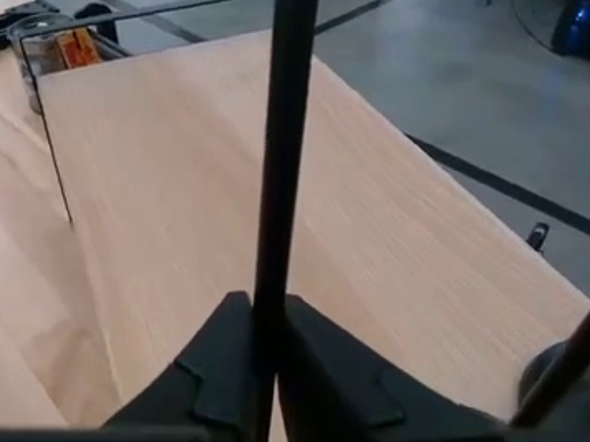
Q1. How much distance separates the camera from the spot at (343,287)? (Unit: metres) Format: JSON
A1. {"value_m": 0.239}

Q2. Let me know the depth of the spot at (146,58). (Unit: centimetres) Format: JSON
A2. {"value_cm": 38.8}

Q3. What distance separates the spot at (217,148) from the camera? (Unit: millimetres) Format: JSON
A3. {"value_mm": 313}

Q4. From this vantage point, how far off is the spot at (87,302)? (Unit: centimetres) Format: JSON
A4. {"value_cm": 40.4}

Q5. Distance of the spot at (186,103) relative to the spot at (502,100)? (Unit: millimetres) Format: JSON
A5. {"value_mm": 2249}

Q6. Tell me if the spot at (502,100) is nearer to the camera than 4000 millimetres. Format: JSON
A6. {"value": true}

